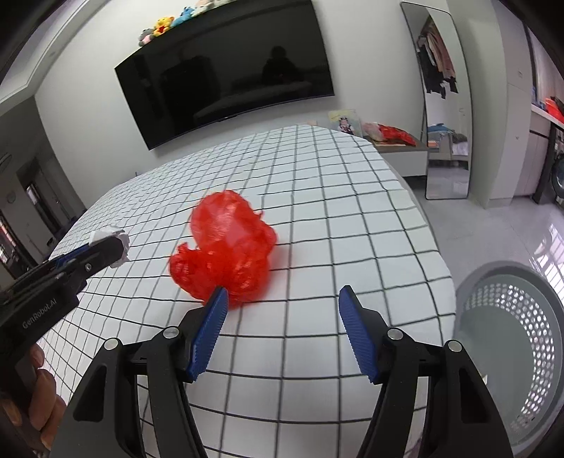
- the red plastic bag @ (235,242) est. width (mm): 84
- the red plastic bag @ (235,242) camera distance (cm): 18.7
